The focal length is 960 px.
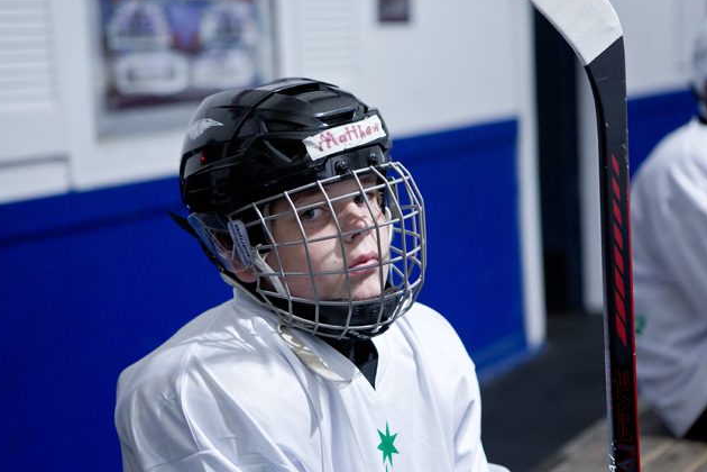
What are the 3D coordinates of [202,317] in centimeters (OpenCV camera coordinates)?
(-22, 12, 142)

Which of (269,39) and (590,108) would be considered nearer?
(269,39)

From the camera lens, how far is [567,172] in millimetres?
5219

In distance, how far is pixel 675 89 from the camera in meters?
5.83

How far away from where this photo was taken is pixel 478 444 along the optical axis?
4.93 feet

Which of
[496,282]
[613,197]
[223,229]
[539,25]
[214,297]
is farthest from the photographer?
[539,25]

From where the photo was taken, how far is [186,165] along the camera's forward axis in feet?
4.49

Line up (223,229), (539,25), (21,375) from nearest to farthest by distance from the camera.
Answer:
(223,229)
(21,375)
(539,25)

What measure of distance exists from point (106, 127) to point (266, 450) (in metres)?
1.70

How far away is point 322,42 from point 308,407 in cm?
227

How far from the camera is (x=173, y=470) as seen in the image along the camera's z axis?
47.4 inches

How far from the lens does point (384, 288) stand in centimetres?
131

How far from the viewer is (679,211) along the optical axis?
2.65 meters

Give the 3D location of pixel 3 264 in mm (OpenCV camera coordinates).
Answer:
(-871, 71, 2391)

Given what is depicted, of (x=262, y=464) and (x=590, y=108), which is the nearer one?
(x=262, y=464)

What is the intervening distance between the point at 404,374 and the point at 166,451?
38cm

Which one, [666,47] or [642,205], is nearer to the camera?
[642,205]

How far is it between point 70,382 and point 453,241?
76.9 inches

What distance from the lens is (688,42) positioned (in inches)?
231

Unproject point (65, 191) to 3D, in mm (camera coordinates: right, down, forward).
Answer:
(-769, -118, 2565)

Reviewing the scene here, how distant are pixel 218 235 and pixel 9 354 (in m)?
1.27

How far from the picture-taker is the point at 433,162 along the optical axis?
391 cm

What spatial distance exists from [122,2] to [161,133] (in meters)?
0.40
